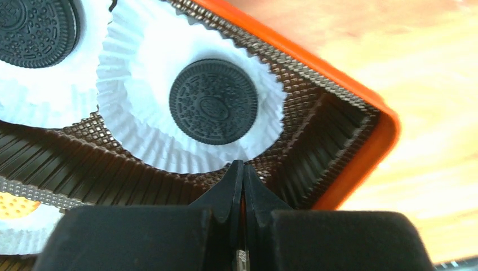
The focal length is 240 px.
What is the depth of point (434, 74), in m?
0.14
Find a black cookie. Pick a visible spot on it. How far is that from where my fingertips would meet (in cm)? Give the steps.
Where the fingertips would meet: pixel (242, 168), depth ≈ 14.9 cm
Black cookie: pixel (213, 95), depth ≈ 14.2 cm
Ahead = object depth - fingertip depth = 14.2 - 14.9 = -0.7 cm
Right of the fingertips ≈ -1.7 cm
Down from the fingertips ≈ -4.3 cm
Straight-line distance = sqrt(ahead^2 + right^2 + down^2) = sqrt((-0.7)^2 + (-1.7)^2 + (-4.3)^2) = 4.7 cm
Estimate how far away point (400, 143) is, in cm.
16.0
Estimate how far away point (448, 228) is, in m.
0.21
